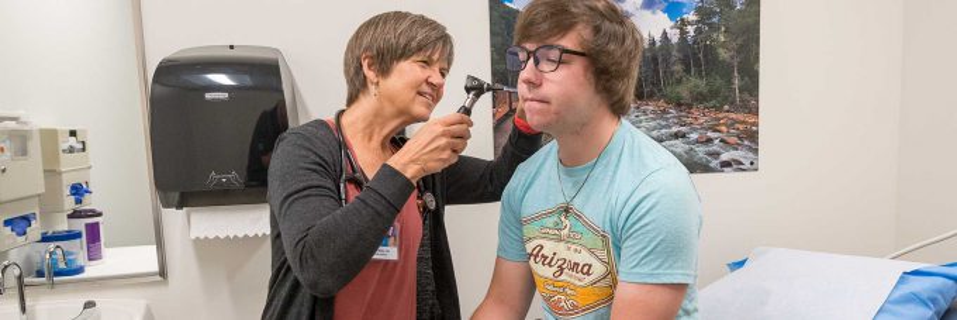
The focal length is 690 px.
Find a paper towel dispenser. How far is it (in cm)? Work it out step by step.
Pixel: (217, 123)
Endpoints: (180, 207), (249, 47)
Apparent size = √((249 − 180)² + (207 − 47)²) = 174 px
Physical size ≈ 43.0 cm
Depth = focal length × physical size / apparent size = 690 × 43.0 / 174 = 170.5 cm
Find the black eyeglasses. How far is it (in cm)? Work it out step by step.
Pixel: (539, 57)
Endpoints: (505, 59), (587, 54)
Apparent size = √((587 − 505)² + (59 − 54)²) = 82 px
Physical size ≈ 14.6 cm
Depth = focal length × physical size / apparent size = 690 × 14.6 / 82 = 122.9 cm
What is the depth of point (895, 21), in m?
2.360
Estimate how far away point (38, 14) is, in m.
1.888
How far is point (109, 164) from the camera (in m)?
1.971
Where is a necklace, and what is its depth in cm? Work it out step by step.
Pixel: (580, 186)
Endpoints: (562, 209), (610, 143)
Apparent size = √((610 − 562)² + (209 − 143)²) = 82 px
Physical size ≈ 15.7 cm
Depth = focal length × physical size / apparent size = 690 × 15.7 / 82 = 132.1 cm
